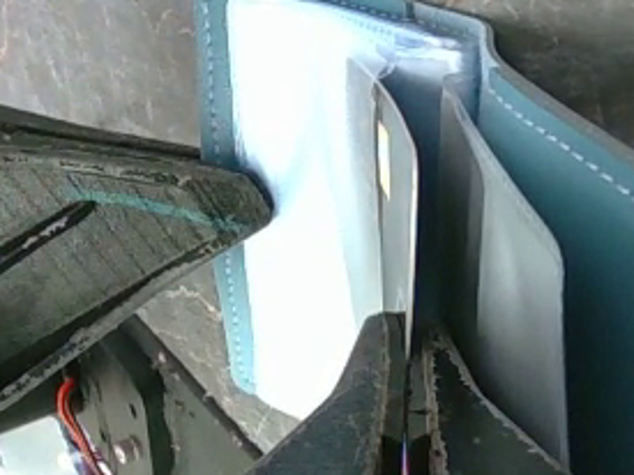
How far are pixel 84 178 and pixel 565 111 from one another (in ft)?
0.346

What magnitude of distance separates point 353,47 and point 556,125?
0.055 m

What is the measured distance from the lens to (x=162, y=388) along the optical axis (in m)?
0.325

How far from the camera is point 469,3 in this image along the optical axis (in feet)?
0.463

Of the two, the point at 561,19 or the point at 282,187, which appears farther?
the point at 282,187

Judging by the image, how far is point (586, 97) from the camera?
0.125 m

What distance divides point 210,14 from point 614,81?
0.308 ft

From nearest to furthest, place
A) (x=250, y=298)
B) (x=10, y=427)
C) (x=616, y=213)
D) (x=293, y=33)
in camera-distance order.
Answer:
(x=616, y=213), (x=293, y=33), (x=250, y=298), (x=10, y=427)

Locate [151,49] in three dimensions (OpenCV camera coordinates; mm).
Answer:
(-45, -52, 255)

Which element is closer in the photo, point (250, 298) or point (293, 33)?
point (293, 33)

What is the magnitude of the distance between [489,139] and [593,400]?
43mm

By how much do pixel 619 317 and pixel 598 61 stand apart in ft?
0.120

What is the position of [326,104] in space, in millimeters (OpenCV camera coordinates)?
(2, -26, 176)

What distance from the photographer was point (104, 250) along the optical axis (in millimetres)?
196

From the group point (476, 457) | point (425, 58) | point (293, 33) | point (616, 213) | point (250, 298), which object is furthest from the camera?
point (250, 298)

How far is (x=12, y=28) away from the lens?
1.210 ft

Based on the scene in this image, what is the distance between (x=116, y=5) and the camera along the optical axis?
270mm

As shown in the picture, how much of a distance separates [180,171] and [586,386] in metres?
0.103

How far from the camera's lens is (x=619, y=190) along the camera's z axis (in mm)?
108

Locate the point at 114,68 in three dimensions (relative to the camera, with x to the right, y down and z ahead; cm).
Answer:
(-6.1, -5.2, 28.4)

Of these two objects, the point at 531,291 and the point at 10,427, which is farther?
the point at 10,427

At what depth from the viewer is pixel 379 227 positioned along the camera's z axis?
167 mm

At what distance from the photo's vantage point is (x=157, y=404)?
32.5 cm
